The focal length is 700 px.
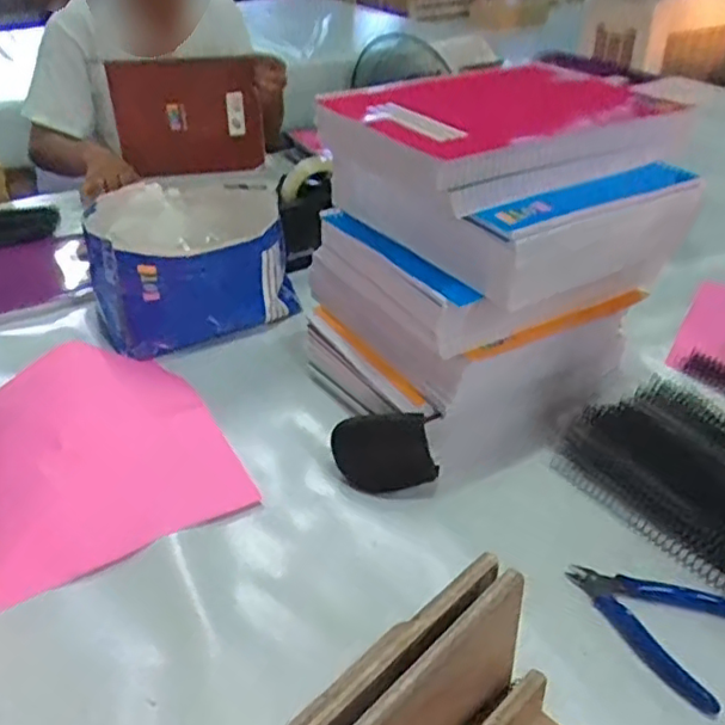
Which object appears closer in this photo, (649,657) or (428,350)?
(649,657)

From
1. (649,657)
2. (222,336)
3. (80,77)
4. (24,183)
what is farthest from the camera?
(24,183)

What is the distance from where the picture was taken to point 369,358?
2.141 ft

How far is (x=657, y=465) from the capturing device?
600mm

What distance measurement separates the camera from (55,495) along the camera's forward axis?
22.53 inches

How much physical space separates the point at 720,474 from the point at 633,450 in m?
0.07

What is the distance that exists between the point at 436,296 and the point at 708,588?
285 millimetres

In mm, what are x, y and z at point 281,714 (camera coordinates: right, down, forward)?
(-51, 221, 434)

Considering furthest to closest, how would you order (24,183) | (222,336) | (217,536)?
(24,183), (222,336), (217,536)

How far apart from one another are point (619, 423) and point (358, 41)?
1.98 metres

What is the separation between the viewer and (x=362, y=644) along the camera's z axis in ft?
1.55

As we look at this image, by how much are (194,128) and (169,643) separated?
870 millimetres

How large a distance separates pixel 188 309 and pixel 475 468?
1.102ft

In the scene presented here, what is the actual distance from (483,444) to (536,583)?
0.13 metres

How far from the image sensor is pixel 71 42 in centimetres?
110.7

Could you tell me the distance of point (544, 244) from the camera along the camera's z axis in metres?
0.50

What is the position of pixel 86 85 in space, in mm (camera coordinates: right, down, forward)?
(-447, -448, 1129)

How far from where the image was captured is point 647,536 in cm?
54.5

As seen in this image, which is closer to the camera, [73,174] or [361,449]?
[361,449]

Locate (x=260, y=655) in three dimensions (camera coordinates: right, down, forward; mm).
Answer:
(-68, 196, 462)

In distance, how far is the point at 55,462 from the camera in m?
0.58

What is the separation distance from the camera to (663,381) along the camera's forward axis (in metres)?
0.68

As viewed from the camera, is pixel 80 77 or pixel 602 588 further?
pixel 80 77
